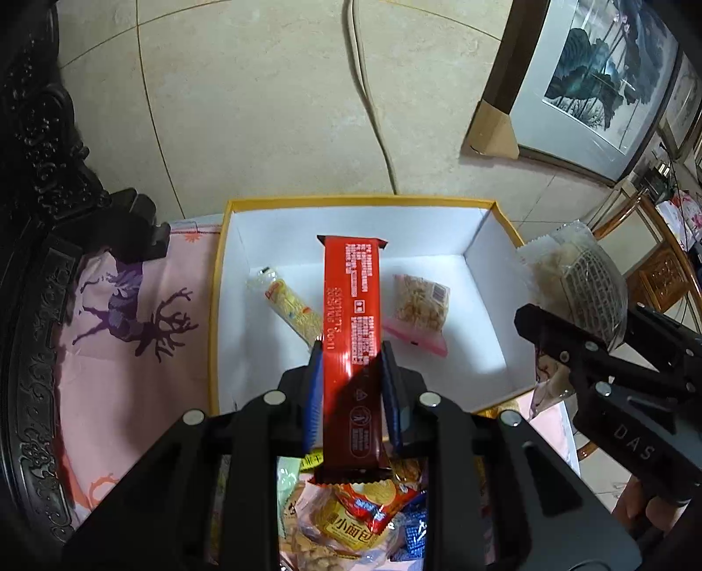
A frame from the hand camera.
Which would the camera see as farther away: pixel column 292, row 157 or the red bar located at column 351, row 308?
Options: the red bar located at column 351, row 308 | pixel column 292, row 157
pixel column 292, row 157

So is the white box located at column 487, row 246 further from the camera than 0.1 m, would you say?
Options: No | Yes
Yes

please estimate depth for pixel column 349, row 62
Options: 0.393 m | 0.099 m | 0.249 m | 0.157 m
0.249 m

